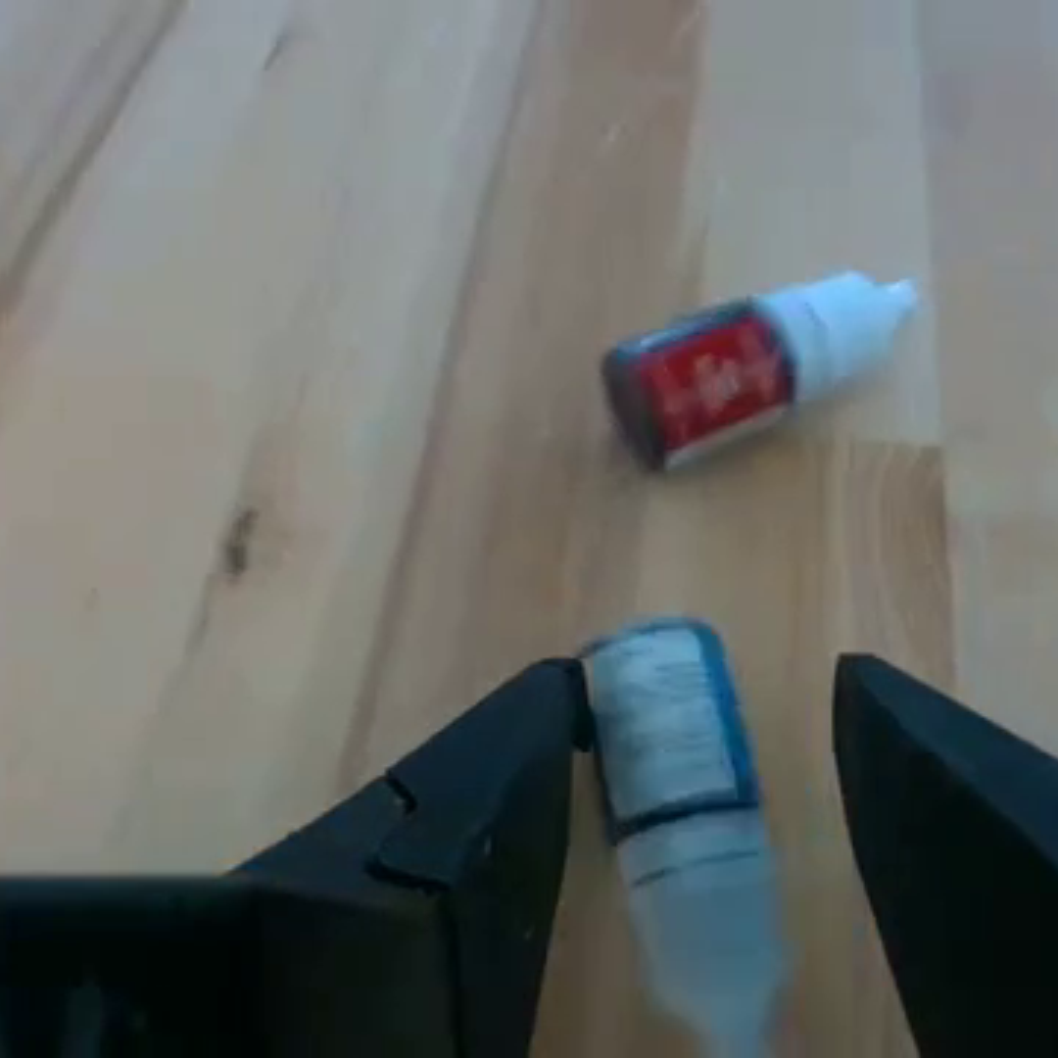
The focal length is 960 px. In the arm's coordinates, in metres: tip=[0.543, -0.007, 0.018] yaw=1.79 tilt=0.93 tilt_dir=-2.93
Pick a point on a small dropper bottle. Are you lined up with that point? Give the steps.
Small dropper bottle: at (671, 771)
Spot straight below the gripper: (711, 704)
Error right in the picture ≈ -0.005 m
Error up in the picture ≈ -0.008 m
Picture right, in the arm's axes = (cos(yaw), sin(yaw)) = (cos(1.79), sin(1.79)) = (-0.217, 0.976)
Picture up, in the arm's axes = (-sin(yaw), cos(yaw)) = (-0.976, -0.217)
Move = error right × picture right + error up × picture up = -0.005 × (-0.217, 0.976) + (-0.008) × (-0.976, -0.217) = (0.009, -0.003) m
Goal = tip + move = (0.543, -0.007) + (0.009, -0.003) = (0.552, -0.010) m
Length of the move = √(0.009² + (-0.003)²) = 0.009 m
Lined up (within 0.02 m)? 0.009 < 0.02, so yes
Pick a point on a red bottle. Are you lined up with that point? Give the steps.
Red bottle: at (742, 365)
Spot straight below the gripper: (711, 704)
Error right in the picture ≈ 0.007 m
Error up in the picture ≈ 0.050 m
Picture right, in the arm's axes = (cos(yaw), sin(yaw)) = (cos(1.79), sin(1.79)) = (-0.217, 0.976)
Picture up, in the arm's axes = (-sin(yaw), cos(yaw)) = (-0.976, -0.217)
Move = error right × picture right + error up × picture up = 0.007 × (-0.217, 0.976) + 0.050 × (-0.976, -0.217) = (-0.050, -0.004) m
Goal = tip + move = (0.543, -0.007) + (-0.050, -0.004) = (0.493, -0.011) m
Length of the move = √((-0.050)² + (-0.004)²) = 0.050 m
Lined up (within 0.02 m)? 0.050 ≥ 0.02, so no
